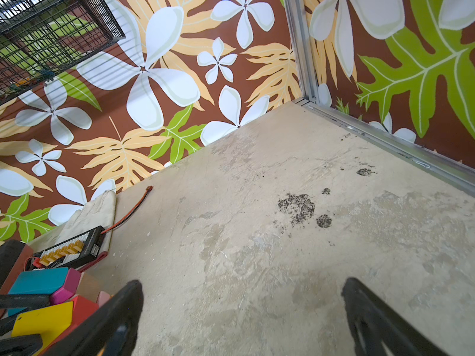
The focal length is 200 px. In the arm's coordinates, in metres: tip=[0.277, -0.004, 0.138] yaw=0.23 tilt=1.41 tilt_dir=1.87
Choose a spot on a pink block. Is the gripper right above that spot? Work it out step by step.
Pink block: at (64, 293)
Where the gripper would land: below the picture
Offset right in the picture ≈ -0.224 m
Offset up in the picture ≈ 0.060 m
Picture right, in the arm's axes = (cos(yaw), sin(yaw)) = (cos(0.23), sin(0.23)) = (0.974, 0.228)
Picture up, in the arm's axes = (-sin(yaw), cos(yaw)) = (-0.228, 0.974)
Move = offset right × picture right + offset up × picture up = -0.224 × (0.974, 0.228) + 0.060 × (-0.228, 0.974) = (-0.232, 0.007) m
Target = tip + move = (0.277, -0.004) + (-0.232, 0.007) = (0.045, 0.003) m
Distance to move = √((-0.232)² + 0.007²) = 0.232 m
Lined up (within 0.02 m)? 0.232 ≥ 0.02, so no
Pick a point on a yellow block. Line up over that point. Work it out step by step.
Yellow block: at (46, 322)
Where the gripper would land: below the picture
Offset right in the picture ≈ -0.220 m
Offset up in the picture ≈ 0.033 m
Picture right, in the arm's axes = (cos(yaw), sin(yaw)) = (cos(0.23), sin(0.23)) = (0.974, 0.228)
Picture up, in the arm's axes = (-sin(yaw), cos(yaw)) = (-0.228, 0.974)
Move = offset right × picture right + offset up × picture up = -0.220 × (0.974, 0.228) + 0.033 × (-0.228, 0.974) = (-0.222, -0.018) m
Target = tip + move = (0.277, -0.004) + (-0.222, -0.018) = (0.055, -0.022) m
Distance to move = √((-0.222)² + (-0.018)²) = 0.223 m
Lined up to begin with (within 0.02 m)? 0.223 ≥ 0.02, so no
